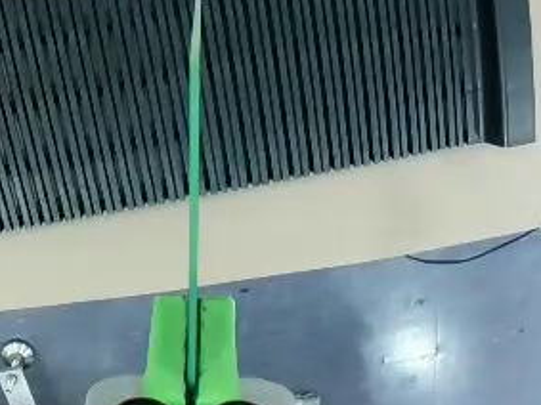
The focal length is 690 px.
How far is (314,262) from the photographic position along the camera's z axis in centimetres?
56.4

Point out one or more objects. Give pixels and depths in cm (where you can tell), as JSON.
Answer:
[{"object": "ribbed rack", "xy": [392, 58], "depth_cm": 49.5}, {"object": "BCB", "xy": [195, 153]}]

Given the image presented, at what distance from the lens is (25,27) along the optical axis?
438mm

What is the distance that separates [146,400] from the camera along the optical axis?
0.362ft

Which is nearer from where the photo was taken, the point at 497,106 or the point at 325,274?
the point at 497,106

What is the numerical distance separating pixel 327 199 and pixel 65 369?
1211 mm

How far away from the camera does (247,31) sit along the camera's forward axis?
1.547ft

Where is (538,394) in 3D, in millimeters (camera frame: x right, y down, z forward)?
(820, 585, 1928)

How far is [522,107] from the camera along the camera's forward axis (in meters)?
0.502

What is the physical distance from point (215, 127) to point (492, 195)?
9.96 inches

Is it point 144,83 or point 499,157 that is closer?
point 144,83

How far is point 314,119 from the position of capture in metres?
0.504

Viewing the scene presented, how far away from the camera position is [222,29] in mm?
468

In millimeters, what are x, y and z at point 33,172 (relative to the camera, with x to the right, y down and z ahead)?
(-171, -20, 474)

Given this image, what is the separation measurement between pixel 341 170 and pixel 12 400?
49.52 inches

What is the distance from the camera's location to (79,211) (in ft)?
1.612

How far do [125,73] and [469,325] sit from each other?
1.518m
